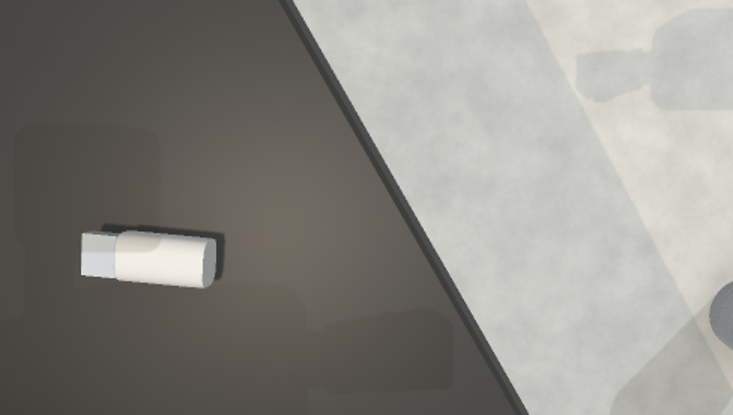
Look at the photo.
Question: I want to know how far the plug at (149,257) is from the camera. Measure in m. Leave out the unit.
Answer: 0.276

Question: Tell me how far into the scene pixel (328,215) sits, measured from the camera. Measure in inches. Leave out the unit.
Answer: 11.2

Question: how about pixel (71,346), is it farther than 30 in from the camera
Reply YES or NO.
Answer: NO

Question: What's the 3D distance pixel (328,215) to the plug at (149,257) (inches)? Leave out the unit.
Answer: 2.6

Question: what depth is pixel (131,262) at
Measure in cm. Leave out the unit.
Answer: 27.7

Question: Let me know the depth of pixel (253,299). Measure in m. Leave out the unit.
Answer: 0.291

